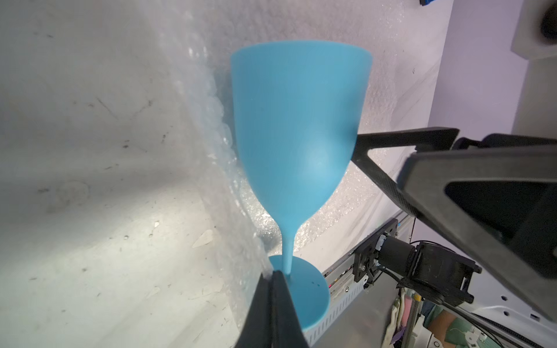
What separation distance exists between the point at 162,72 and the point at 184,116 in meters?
0.025

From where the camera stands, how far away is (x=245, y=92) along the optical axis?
93mm

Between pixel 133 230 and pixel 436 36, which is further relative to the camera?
pixel 436 36

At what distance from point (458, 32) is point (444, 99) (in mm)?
159

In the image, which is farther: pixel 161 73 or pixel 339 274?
pixel 339 274

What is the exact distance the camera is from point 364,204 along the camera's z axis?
352 mm

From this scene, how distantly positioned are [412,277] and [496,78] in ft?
1.658

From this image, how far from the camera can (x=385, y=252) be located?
0.408 metres

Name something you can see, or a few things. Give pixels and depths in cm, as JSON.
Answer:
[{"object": "bubble wrap", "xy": [389, 76], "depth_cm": 30.9}]

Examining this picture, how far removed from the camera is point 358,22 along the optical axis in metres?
0.228

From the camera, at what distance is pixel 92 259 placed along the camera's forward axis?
0.362 ft

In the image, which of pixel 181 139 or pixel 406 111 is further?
pixel 406 111

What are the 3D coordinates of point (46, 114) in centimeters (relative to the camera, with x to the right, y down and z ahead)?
(-10.4, -2.4, 8.8)

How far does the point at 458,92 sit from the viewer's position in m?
0.523

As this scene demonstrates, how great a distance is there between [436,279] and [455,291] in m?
0.026

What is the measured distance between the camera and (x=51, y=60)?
86 mm

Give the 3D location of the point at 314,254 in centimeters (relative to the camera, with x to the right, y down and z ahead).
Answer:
(5.3, 10.8, 27.2)

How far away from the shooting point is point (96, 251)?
4.35 inches
